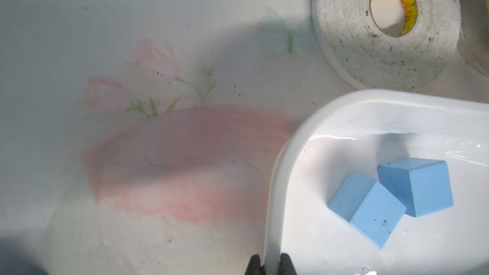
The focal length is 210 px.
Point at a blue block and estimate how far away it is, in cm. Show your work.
Position in the image: (363, 202)
Edge pixels: (353, 226), (384, 187)
Size in the image = sqrt((384 - 353)**2 + (226 - 187)**2) = 50 px
Real size ~ 3.1 cm
Depth = focal length * real size / size in the image = 210 * 3.1 / 50 = 13.0 cm
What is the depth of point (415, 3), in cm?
16.8
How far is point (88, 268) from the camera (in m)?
0.132
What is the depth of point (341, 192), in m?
0.154
